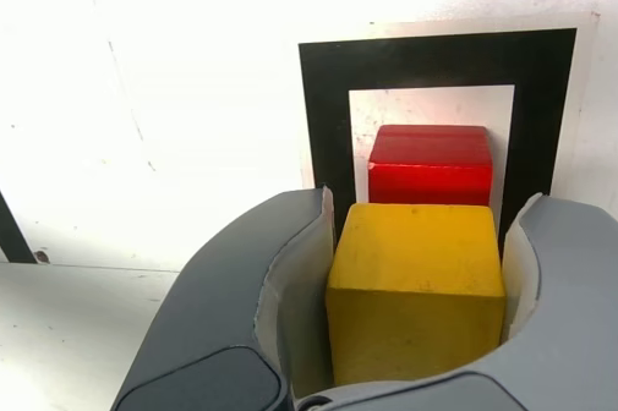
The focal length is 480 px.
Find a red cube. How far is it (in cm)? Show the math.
Position in the image: (430, 165)
Edge pixels: (368, 165), (492, 165)
Size in pixels = 492 − 368 = 124 px
Physical size ≈ 3.9 cm
Distance = focal length × physical size / size in pixels = 480 × 3.9 / 124 = 15.1 cm
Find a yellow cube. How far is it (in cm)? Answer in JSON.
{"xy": [416, 285], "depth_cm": 10.9}
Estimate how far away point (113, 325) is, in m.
0.287
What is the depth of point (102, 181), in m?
0.231
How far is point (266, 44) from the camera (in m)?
0.182
